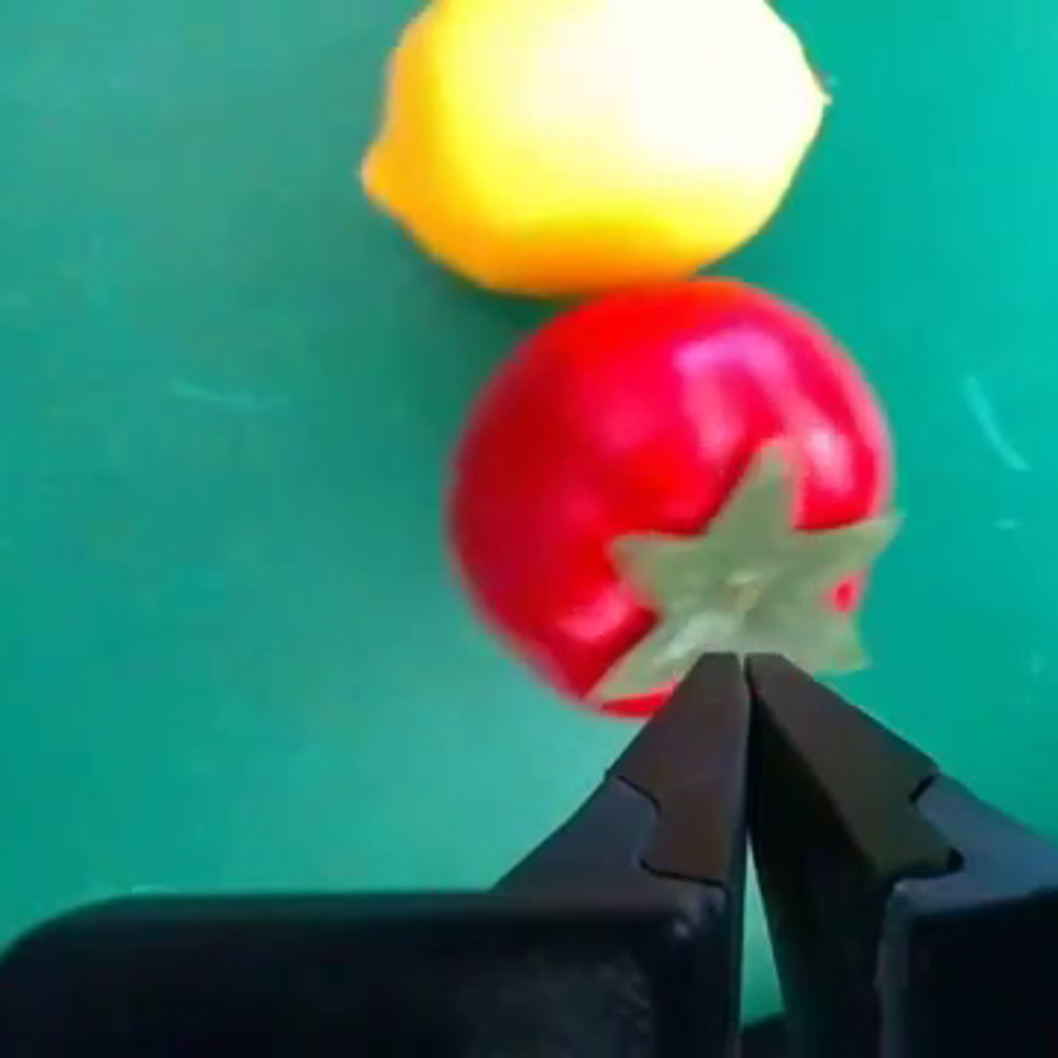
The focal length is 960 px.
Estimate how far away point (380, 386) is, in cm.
17.9
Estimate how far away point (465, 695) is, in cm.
19.3
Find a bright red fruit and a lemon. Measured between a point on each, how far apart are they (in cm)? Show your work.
Bright red fruit: at (671, 524), depth ≈ 12.8 cm
Lemon: at (601, 121), depth ≈ 13.1 cm
Offset across the image ≈ 5.6 cm
Depth offset = 13.1 - 12.8 = 0.3 cm
Total distance = √(offset across the image² + depth offset²) = √(5.6² + 0.3²) = 5.6 cm
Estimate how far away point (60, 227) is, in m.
0.166
